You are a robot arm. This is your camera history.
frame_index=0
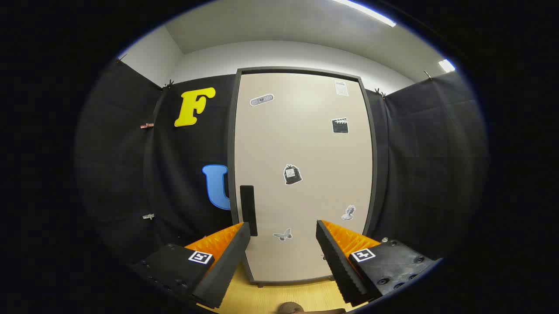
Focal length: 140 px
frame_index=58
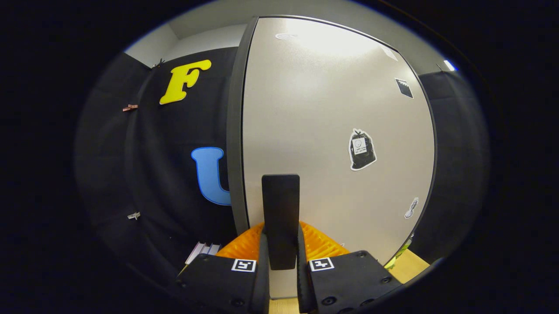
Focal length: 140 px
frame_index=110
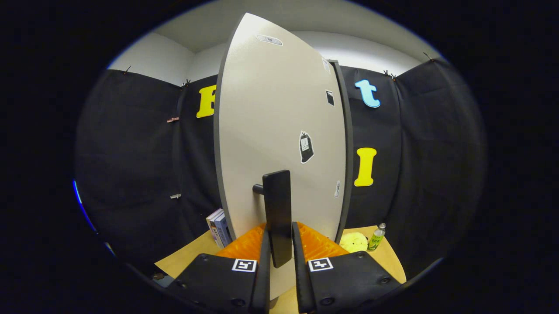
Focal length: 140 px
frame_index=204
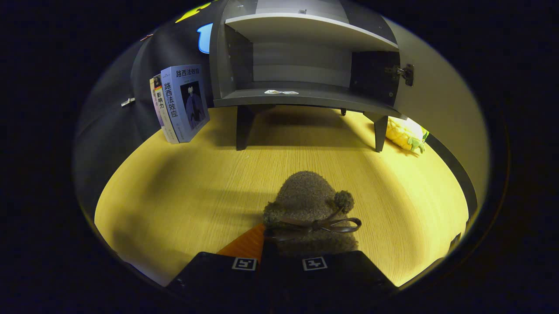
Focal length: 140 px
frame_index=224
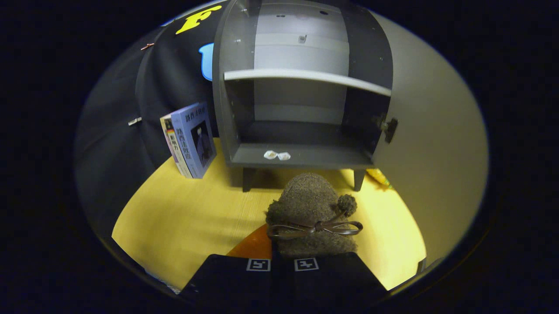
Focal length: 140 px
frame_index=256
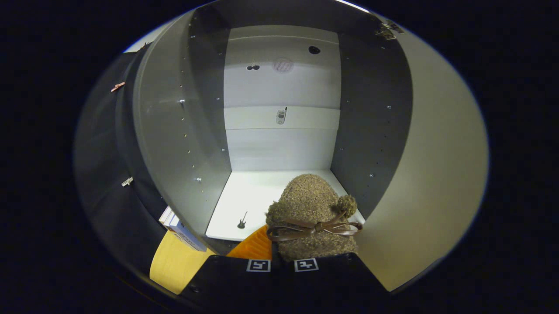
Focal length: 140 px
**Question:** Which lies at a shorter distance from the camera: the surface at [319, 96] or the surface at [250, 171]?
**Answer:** Checking the surface at [319, 96] against the surface at [250, 171], the one with less depth is the surface at [319, 96].

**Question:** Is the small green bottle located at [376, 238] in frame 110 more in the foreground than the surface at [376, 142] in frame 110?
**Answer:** yes

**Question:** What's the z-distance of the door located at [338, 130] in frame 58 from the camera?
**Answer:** The estimated depth of the door located at [338, 130] in frame 58 from the camera is 14.5 cm.

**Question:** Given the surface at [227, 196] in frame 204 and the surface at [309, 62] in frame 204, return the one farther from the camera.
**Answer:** Of the surface at [227, 196] in frame 204 and the surface at [309, 62] in frame 204, the more remote from the camera is the surface at [309, 62] in frame 204.

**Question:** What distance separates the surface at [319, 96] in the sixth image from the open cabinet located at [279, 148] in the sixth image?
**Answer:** The real-world distance between the surface at [319, 96] in the sixth image and the open cabinet located at [279, 148] in the sixth image is approximately 7.8 cm.

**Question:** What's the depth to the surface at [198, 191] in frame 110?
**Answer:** The camera's distance to the surface at [198, 191] in frame 110 comes out to 36.3 cm.

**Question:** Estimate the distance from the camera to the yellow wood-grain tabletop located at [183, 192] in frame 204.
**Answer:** The yellow wood-grain tabletop located at [183, 192] in frame 204 appears at a camera distance of 7.5 cm.

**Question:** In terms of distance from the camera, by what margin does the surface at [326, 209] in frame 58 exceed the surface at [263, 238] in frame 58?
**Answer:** Seen from the camera, the surface at [326, 209] in frame 58 lies further off than the surface at [263, 238] in frame 58 by about 4.9 cm.

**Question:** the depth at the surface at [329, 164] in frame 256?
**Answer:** In camera coordinates, the surface at [329, 164] in frame 256 has a depth of 17.4 cm.

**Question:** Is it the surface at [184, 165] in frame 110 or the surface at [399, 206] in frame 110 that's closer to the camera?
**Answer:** From the camera's viewpoint, the closer of the surface at [184, 165] in frame 110 and the surface at [399, 206] in frame 110 is the surface at [399, 206] in frame 110.

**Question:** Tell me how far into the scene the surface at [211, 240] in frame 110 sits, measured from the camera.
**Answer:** The picture puts the surface at [211, 240] in frame 110 at a depth of 25.2 cm.

